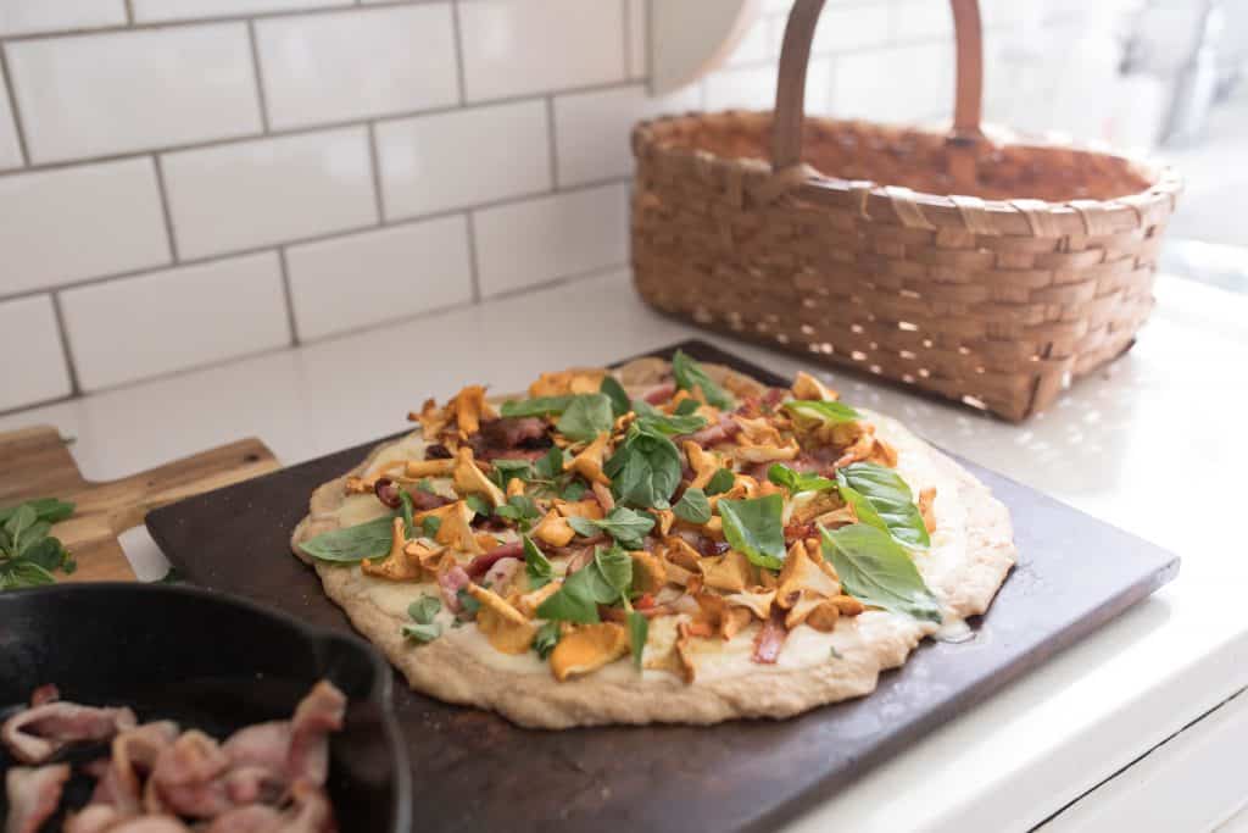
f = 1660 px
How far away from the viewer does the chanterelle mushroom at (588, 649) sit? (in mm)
roughly 697 millimeters
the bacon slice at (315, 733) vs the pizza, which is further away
the pizza
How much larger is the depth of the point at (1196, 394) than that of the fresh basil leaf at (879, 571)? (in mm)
roughly 241 millimeters
